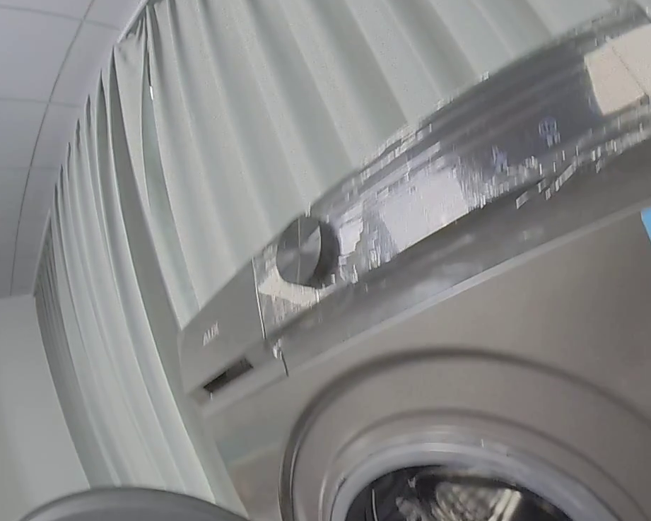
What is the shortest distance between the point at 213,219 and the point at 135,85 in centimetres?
103.8

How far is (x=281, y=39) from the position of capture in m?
1.25

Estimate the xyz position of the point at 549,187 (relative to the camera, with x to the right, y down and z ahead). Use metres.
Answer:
(0.127, -0.049, 0.193)

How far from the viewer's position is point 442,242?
0.788 ft

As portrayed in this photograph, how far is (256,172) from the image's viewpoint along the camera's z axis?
1.25 metres

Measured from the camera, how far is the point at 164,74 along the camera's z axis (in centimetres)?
171.8

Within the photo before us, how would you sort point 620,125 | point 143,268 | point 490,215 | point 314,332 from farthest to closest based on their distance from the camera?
1. point 143,268
2. point 314,332
3. point 490,215
4. point 620,125

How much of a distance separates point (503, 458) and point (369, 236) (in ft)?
0.63

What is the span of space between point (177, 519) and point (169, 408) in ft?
3.95

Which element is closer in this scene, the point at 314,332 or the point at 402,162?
the point at 402,162

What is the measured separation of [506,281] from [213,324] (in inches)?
13.27

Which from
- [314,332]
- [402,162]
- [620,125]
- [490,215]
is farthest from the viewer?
[314,332]

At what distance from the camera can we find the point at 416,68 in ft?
2.90

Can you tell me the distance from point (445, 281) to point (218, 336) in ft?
0.93

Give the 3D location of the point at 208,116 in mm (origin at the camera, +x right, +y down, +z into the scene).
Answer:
(-454, -551, 1441)

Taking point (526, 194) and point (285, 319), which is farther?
point (285, 319)

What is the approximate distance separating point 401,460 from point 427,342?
0.352ft

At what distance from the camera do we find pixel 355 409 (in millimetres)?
312

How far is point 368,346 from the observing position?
0.936 feet

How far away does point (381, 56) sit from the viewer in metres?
1.01

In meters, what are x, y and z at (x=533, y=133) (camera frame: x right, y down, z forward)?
(0.118, -0.083, 0.200)

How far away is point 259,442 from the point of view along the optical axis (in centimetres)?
39.5

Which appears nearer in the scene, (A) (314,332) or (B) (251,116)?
(A) (314,332)
